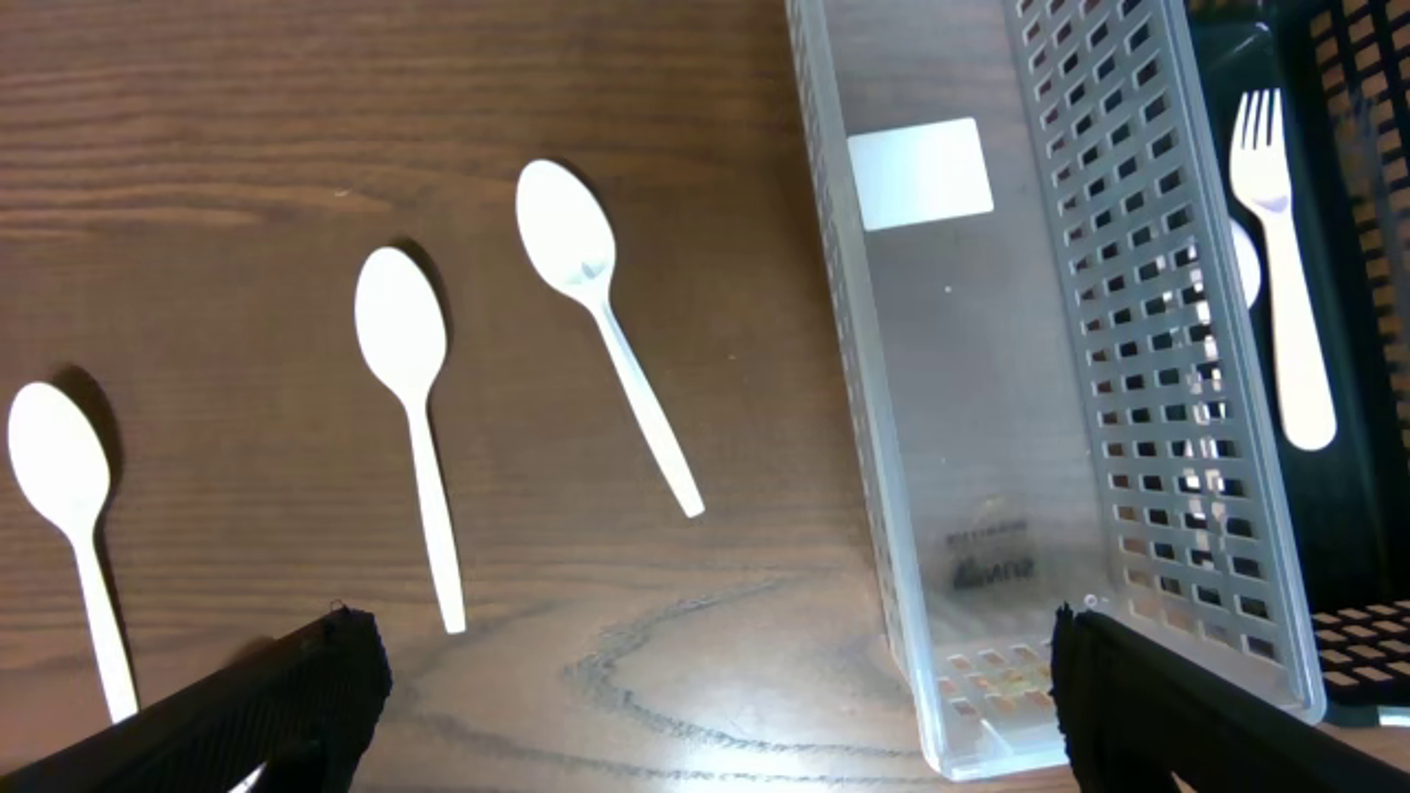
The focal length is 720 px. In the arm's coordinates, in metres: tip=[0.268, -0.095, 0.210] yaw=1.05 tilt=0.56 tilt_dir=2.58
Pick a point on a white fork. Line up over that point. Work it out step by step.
White fork: at (1261, 179)
Spot straight below the gripper: (694, 523)
Gap right in the picture ≈ 0.251 m
Gap up in the picture ≈ 0.154 m
Picture right, in the arm's axes = (cos(yaw), sin(yaw)) = (cos(1.05), sin(1.05)) = (0.498, 0.867)
Picture up, in the arm's axes = (-sin(yaw), cos(yaw)) = (-0.867, 0.498)
Move = gap right × picture right + gap up × picture up = 0.251 × (0.498, 0.867) + 0.154 × (-0.867, 0.498) = (-0.009, 0.294) m
Target = tip + move = (0.268, -0.095) + (-0.009, 0.294) = (0.259, 0.199) m
Length of the move = √((-0.009)² + 0.294²) = 0.294 m
Already lined up (within 0.02 m)? 0.294 ≥ 0.02, so no
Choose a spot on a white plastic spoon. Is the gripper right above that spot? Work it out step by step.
White plastic spoon: at (56, 450)
Spot straight below the gripper: (694, 523)
Gap right in the picture ≈ -0.277 m
Gap up in the picture ≈ 0.029 m
Picture right, in the arm's axes = (cos(yaw), sin(yaw)) = (cos(1.05), sin(1.05)) = (0.498, 0.867)
Picture up, in the arm's axes = (-sin(yaw), cos(yaw)) = (-0.867, 0.498)
Move = gap right × picture right + gap up × picture up = -0.277 × (0.498, 0.867) + 0.029 × (-0.867, 0.498) = (-0.163, -0.226) m
Target = tip + move = (0.268, -0.095) + (-0.163, -0.226) = (0.105, -0.321) m
Length of the move = √((-0.163)² + (-0.226)²) = 0.279 m
Lined up (within 0.02 m)? 0.279 ≥ 0.02, so no
